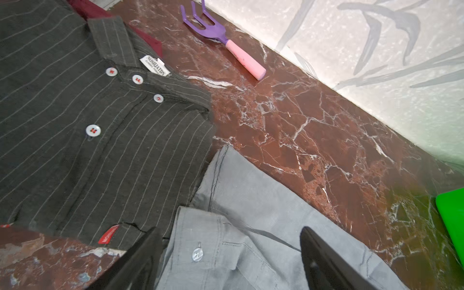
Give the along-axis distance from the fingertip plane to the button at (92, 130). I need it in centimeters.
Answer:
9.5
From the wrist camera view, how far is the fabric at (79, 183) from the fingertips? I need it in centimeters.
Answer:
15.2
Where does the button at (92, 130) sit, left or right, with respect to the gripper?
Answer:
left
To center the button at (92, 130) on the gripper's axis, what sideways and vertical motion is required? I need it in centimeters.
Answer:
14.0 to the left, 2.5 up
